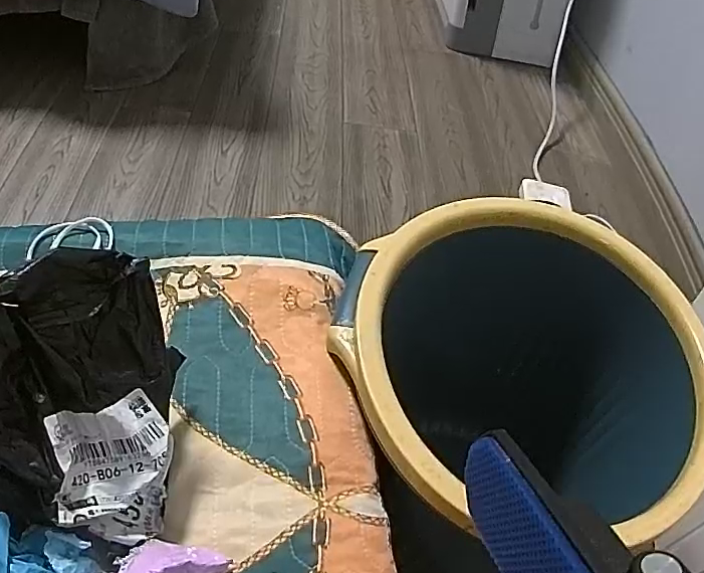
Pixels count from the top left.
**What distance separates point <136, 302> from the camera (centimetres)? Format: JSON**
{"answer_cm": 27.1}

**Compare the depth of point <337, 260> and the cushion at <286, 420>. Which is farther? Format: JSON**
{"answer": "point <337, 260>"}

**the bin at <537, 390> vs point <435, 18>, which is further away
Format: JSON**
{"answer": "point <435, 18>"}

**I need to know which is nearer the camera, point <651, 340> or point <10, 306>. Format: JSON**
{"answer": "point <10, 306>"}

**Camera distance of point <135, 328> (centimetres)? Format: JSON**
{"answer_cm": 27.0}

